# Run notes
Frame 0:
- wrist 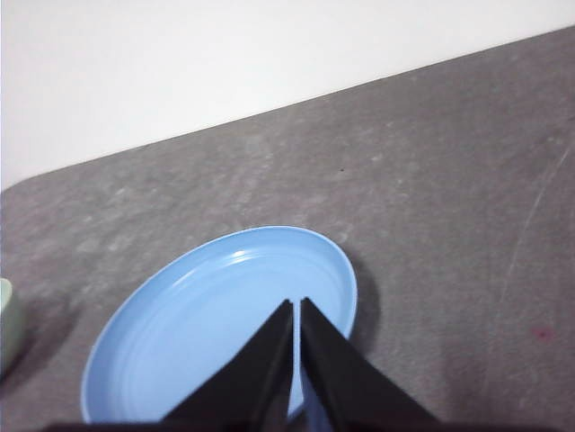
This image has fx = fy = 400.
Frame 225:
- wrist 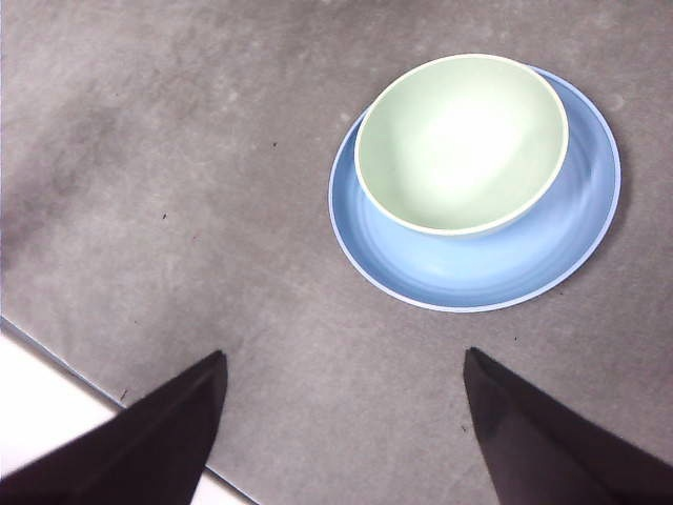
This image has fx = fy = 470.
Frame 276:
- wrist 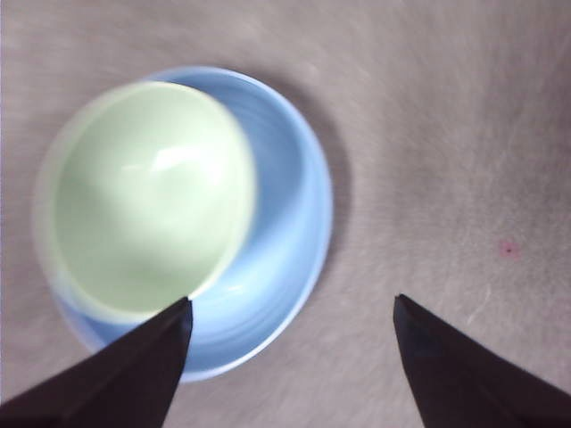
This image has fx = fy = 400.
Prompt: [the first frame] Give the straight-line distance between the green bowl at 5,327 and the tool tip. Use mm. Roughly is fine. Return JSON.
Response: {"result_mm": 331}

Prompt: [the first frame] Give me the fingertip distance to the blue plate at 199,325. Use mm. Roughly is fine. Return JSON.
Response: {"result_mm": 219}

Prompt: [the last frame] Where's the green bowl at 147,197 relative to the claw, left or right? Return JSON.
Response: {"result": "left"}

